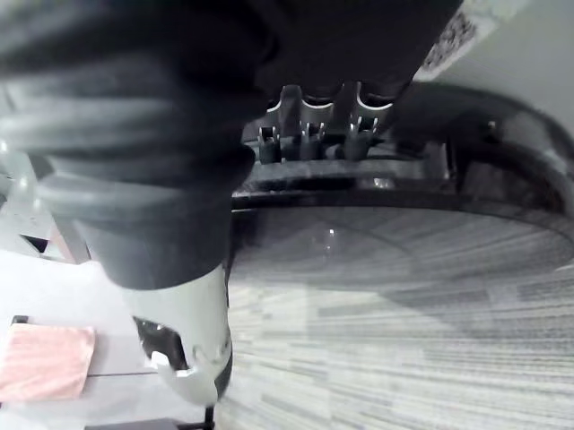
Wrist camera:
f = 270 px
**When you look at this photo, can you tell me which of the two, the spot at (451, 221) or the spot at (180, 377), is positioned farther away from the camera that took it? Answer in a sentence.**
As for the spot at (451, 221) and the spot at (180, 377), the farther away is the spot at (451, 221).

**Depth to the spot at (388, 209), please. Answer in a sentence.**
Along the camera's viewing axis, the spot at (388, 209) is 13.8 cm out.

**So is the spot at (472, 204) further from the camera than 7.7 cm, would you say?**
Yes

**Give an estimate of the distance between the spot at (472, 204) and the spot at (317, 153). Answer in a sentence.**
The 3D distance between the spot at (472, 204) and the spot at (317, 153) comes to 7.8 cm.

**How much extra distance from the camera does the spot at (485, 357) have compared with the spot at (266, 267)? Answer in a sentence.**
The depth of the spot at (485, 357) minus the depth of the spot at (266, 267) comes out to 26.5 cm.

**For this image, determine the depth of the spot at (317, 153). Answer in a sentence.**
The spot at (317, 153) lies at roughly 13.3 cm from the camera.

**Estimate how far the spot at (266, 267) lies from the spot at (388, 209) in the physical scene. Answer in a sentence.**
The segment joining the spot at (388, 209) and the spot at (266, 267) has a length of 12.9 cm.

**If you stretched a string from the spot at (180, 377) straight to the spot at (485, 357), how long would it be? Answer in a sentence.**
The direct distance between the spot at (180, 377) and the spot at (485, 357) works out to 62.8 cm.

